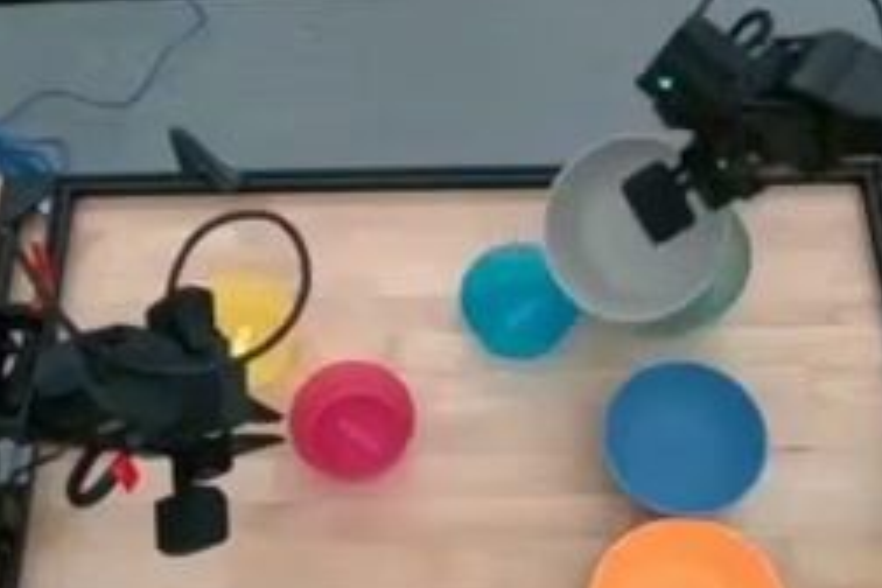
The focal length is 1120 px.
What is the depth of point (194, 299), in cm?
80.1
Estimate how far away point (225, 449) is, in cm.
78.7
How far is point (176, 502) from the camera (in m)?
0.763
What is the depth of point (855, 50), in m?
0.743
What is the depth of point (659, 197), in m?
0.905
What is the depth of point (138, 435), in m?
0.738
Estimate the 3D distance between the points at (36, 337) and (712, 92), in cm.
48.9
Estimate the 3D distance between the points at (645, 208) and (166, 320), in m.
0.387
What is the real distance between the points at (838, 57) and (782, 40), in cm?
6.5
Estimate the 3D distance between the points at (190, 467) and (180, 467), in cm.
0.8
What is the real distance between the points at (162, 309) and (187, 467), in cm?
11.9
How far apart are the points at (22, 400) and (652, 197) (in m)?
0.504
